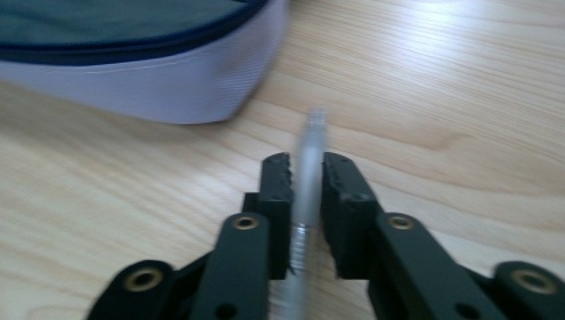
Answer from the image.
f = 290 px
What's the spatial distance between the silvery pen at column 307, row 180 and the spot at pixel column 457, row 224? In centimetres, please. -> Approx. 6.2 centimetres
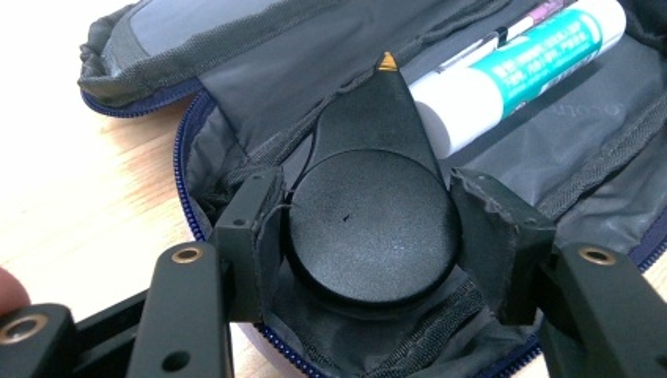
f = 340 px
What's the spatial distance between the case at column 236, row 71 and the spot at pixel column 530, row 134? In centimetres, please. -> Approx. 11.8 centimetres
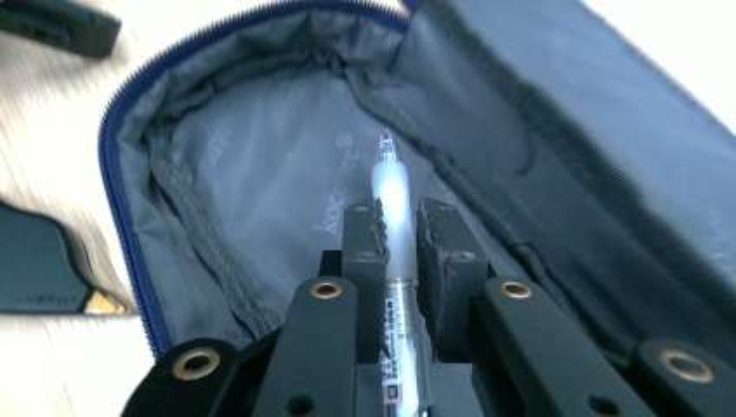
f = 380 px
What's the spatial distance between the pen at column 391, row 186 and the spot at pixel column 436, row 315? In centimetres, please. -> Approx. 4.0 centimetres
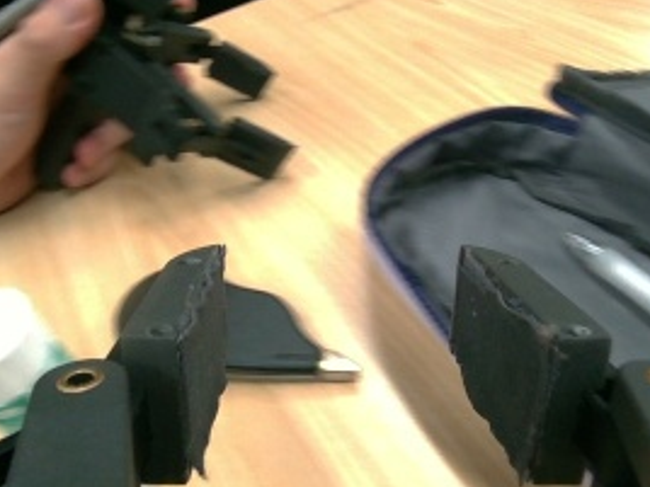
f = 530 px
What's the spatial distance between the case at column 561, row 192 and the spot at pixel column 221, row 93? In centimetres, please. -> Approx. 23.0 centimetres
